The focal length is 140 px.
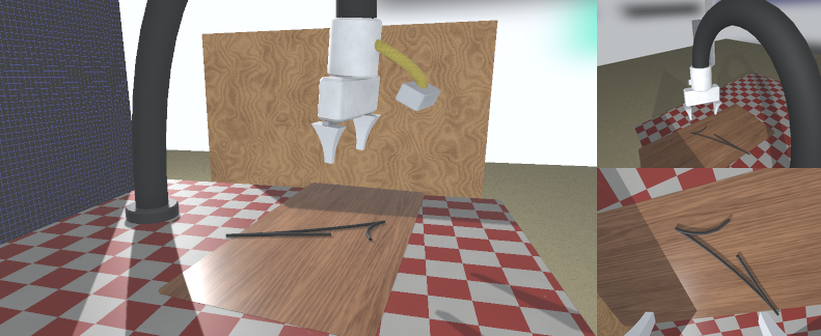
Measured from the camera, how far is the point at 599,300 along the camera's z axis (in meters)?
0.508

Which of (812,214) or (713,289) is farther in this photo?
(713,289)

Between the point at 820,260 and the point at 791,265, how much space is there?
0.044 meters

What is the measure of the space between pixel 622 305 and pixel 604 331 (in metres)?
0.317

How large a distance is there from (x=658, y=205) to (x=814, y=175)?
0.204 m

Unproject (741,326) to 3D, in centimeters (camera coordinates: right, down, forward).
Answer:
(7.3, 16.6, 30.5)

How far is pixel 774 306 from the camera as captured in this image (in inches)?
10.66

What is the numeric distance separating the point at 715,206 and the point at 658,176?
8.3 centimetres

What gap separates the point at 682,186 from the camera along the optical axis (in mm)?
184

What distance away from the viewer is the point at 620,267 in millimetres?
251

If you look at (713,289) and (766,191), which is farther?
(713,289)

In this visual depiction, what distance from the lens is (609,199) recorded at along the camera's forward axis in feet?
0.650

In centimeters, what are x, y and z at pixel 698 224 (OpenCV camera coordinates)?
(-1.6, -4.2, 20.5)

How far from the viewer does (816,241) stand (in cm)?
20.5

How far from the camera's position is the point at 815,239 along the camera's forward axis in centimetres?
20.4

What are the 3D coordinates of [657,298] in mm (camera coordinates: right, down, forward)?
(-104, 94, 281)

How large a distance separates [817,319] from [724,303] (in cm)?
19.5

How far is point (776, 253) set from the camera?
0.717ft

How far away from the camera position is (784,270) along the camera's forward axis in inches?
9.10

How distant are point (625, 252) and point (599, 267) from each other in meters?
0.067
